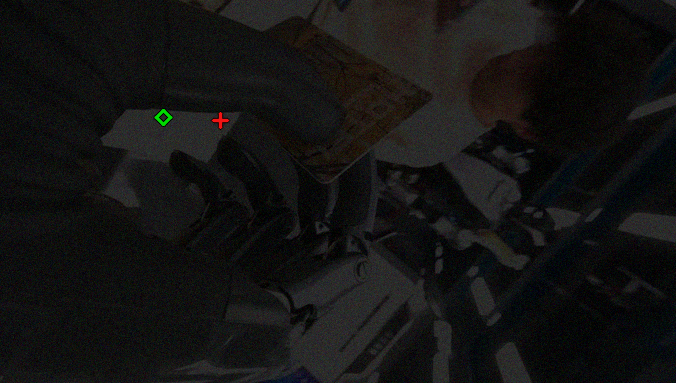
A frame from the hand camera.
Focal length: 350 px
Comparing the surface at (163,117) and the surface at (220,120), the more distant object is the surface at (220,120).
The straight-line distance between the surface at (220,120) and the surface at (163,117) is 141 millimetres.
